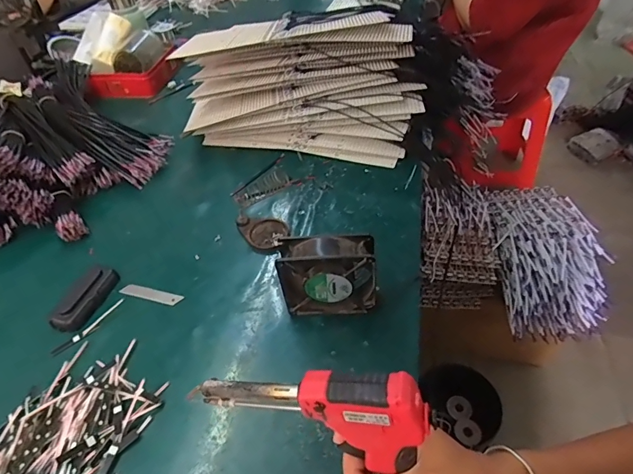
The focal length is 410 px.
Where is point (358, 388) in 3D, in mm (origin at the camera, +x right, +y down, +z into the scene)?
(29, 107, 285)

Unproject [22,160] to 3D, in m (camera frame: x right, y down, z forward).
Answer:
(-0.523, -0.136, 0.722)

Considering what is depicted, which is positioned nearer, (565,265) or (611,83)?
(565,265)

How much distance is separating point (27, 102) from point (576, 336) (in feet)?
4.265

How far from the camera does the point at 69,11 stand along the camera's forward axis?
4.540 feet

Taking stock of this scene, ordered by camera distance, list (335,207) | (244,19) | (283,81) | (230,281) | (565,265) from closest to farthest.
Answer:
(230,281)
(335,207)
(283,81)
(565,265)
(244,19)

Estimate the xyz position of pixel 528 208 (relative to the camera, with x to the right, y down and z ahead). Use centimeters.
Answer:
(52.5, -7.1, 100.3)

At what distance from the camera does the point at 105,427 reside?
46.9 centimetres

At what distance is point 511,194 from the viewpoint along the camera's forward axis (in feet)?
3.529

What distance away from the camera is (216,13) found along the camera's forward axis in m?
1.418

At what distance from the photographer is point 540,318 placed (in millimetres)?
917

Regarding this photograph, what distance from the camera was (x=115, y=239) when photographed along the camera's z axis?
0.691 meters

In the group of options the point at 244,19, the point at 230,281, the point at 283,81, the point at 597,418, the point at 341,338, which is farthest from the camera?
the point at 244,19

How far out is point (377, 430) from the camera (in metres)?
0.289

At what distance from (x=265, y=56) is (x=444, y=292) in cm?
67.7

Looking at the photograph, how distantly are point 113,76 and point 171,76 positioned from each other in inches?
5.57

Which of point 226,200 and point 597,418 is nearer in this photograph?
point 226,200

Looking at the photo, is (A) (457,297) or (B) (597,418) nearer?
(A) (457,297)

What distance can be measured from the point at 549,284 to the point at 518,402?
0.487m

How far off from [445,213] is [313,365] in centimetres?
65.2

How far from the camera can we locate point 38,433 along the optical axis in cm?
46.4

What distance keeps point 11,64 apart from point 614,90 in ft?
7.373

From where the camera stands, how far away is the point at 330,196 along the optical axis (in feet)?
2.369
